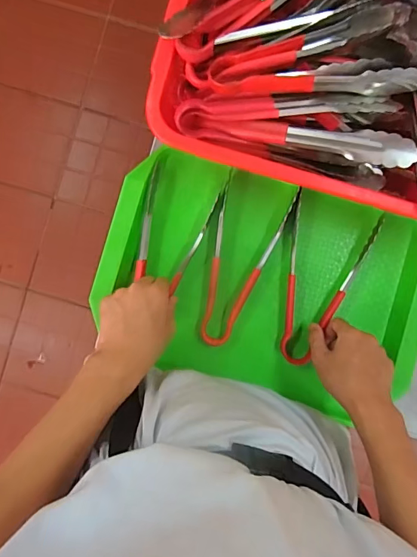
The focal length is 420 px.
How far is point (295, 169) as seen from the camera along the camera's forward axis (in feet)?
1.641

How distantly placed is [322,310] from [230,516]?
13.07 inches

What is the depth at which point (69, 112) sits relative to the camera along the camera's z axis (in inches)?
53.87

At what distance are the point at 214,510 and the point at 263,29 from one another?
1.468 feet

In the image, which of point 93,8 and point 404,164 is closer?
point 404,164

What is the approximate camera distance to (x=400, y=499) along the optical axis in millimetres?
390

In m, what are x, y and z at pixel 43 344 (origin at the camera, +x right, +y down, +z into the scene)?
(-0.523, 0.207, 1.363)

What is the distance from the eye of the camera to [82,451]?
0.400m

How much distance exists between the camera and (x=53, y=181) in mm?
1382

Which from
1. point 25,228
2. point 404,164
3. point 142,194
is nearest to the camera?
point 404,164

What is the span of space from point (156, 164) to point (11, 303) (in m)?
0.979

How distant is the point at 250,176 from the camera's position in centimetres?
56.1

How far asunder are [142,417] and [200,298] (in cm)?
19.5

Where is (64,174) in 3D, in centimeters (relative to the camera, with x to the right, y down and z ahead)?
(-45.6, -32.9, 132.4)

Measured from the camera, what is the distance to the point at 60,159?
54.62 inches

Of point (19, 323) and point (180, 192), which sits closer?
point (180, 192)

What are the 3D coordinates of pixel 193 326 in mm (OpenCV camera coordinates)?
(-20, 63, 572)

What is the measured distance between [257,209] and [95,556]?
0.418m

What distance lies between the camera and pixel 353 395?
454mm

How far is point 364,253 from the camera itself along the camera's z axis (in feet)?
1.835

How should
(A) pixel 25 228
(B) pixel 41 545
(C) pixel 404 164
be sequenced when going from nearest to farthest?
(B) pixel 41 545
(C) pixel 404 164
(A) pixel 25 228

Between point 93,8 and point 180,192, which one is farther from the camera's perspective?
point 93,8

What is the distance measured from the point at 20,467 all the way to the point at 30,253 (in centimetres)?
106.4
